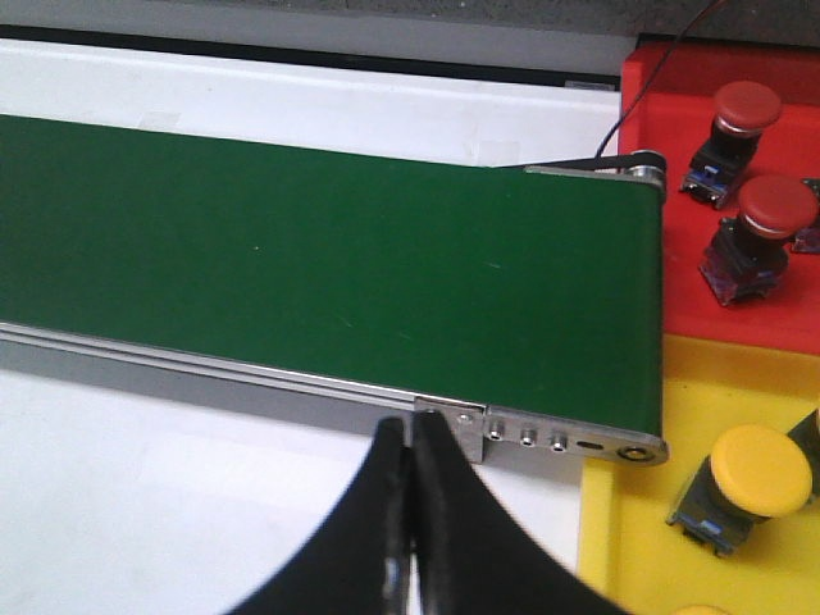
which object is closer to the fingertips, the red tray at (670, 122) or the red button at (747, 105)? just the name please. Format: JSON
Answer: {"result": "red button"}
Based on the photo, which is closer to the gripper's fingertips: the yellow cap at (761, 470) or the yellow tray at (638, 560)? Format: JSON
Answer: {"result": "yellow cap"}
